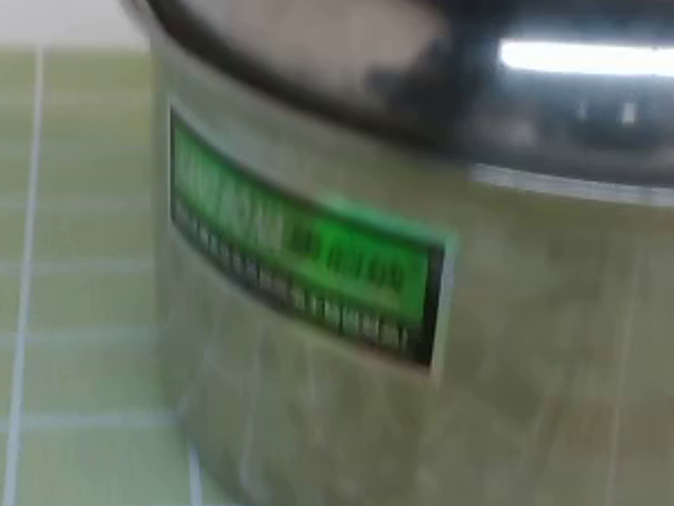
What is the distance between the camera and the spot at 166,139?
13.1 in

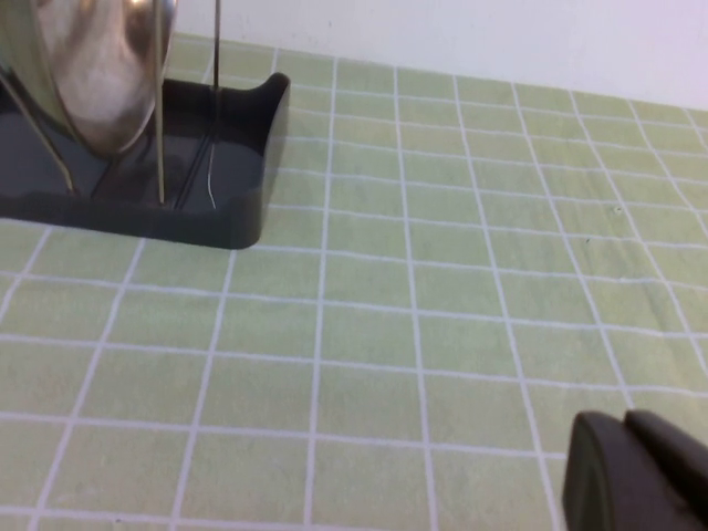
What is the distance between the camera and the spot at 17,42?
10.5 in

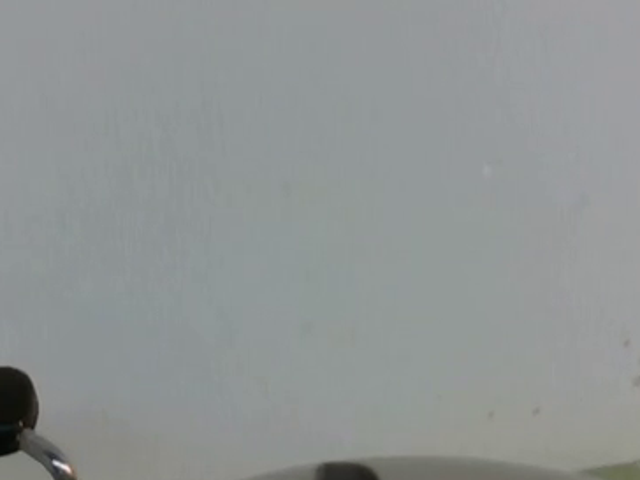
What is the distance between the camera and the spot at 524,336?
16.8 in

